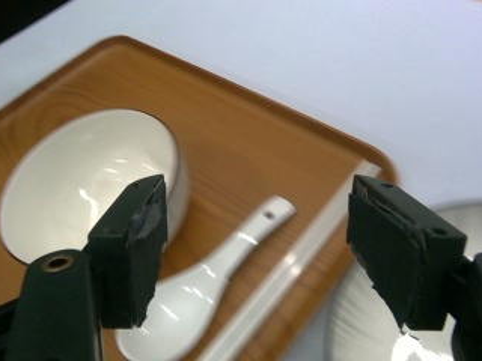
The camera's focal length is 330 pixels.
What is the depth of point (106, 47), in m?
0.40
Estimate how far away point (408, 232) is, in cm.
7.3
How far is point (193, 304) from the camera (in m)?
0.19
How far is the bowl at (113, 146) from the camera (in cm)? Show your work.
Real span ≈ 11.6 cm
Edges: (2, 195), (185, 169)
Apparent span = √((185 − 2)² + (195 − 169)²) = 185 px
Distance from the camera = focal length × real span / apparent span = 330 × 11.6 / 185 = 20.7 cm
